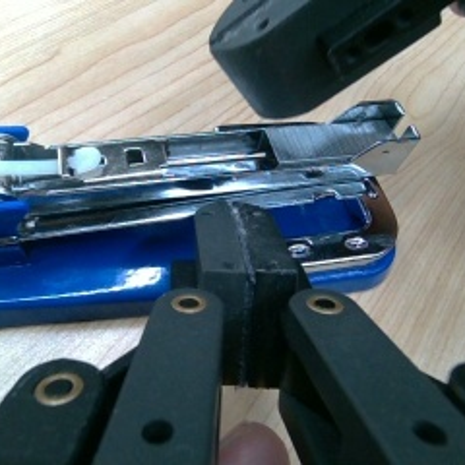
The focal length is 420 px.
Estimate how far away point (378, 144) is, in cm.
11.0
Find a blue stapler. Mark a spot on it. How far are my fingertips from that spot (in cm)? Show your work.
Where the fingertips would meet: at (223, 260), depth ~ 11.4 cm
Blue stapler: at (49, 227), depth ~ 10.0 cm
Ahead = object depth - fingertip depth = 10.0 - 11.4 = -1.4 cm
Right of the fingertips ~ -4.3 cm
Down from the fingertips ~ -0.9 cm
Straight-line distance = sqrt(ahead**2 + right**2 + down**2) = sqrt((-1.4)**2 + (-4.3)**2 + (-0.9)**2) = 4.6 cm
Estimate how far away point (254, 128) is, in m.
0.112
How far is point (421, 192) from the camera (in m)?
0.153
